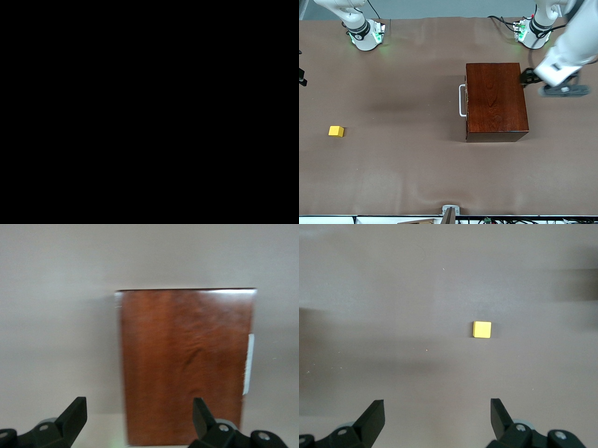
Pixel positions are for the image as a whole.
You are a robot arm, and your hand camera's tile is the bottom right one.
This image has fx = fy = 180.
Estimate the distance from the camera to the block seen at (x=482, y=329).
561 millimetres
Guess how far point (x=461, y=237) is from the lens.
580 millimetres
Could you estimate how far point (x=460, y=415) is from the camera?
645 millimetres
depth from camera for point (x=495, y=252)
582 millimetres
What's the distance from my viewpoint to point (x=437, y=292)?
602 millimetres
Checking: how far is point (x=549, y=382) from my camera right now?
623 millimetres
